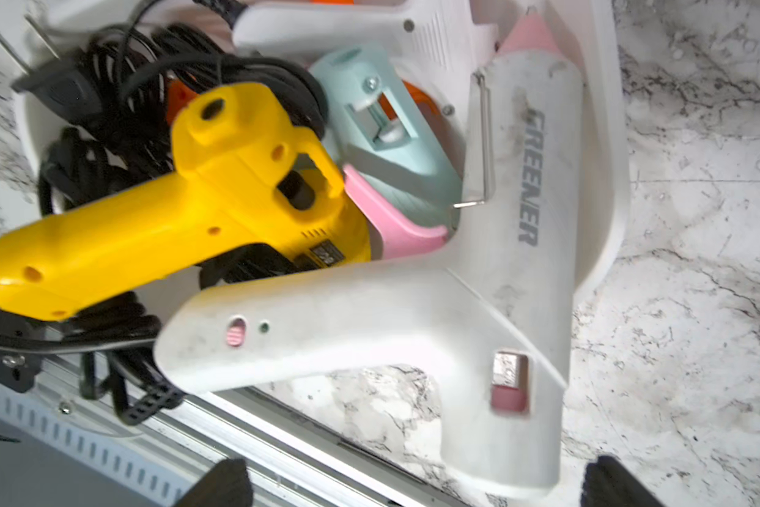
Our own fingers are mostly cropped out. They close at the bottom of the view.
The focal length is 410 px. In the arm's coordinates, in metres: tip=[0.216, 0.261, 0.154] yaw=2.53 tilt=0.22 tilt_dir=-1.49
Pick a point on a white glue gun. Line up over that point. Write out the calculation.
White glue gun: at (465, 310)
Where the gripper would land: (434, 398)
Error right in the image ≈ 0.008 m
Error up in the image ≈ 0.025 m
Image right, in the arm's axes = (cos(yaw), sin(yaw)) = (cos(2.53), sin(2.53)) = (-0.819, 0.574)
Image up, in the arm's axes = (-sin(yaw), cos(yaw)) = (-0.574, -0.819)
Move = error right · image right + error up · image up = 0.008 · (-0.819, 0.574) + 0.025 · (-0.574, -0.819) = (-0.021, -0.016) m
New position = tip + move = (0.216, 0.261) + (-0.021, -0.016) = (0.195, 0.245) m
Distance to move = √((-0.021)² + (-0.016)²) = 0.026 m
Lined up to begin with (within 0.02 m)? 0.026 ≥ 0.02, so no
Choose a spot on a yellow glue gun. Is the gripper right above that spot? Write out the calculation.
Yellow glue gun: at (229, 200)
Where the gripper would land: (434, 398)
Error right in the image ≈ -0.066 m
Error up in the image ≈ 0.053 m
Image right, in the arm's axes = (cos(yaw), sin(yaw)) = (cos(2.53), sin(2.53)) = (-0.819, 0.574)
Image up, in the arm's axes = (-sin(yaw), cos(yaw)) = (-0.574, -0.819)
Move = error right · image right + error up · image up = -0.066 · (-0.819, 0.574) + 0.053 · (-0.574, -0.819) = (0.024, -0.081) m
New position = tip + move = (0.216, 0.261) + (0.024, -0.081) = (0.240, 0.180) m
Distance to move = √(0.024² + (-0.081)²) = 0.084 m
Lined up (within 0.02 m)? 0.084 ≥ 0.02, so no
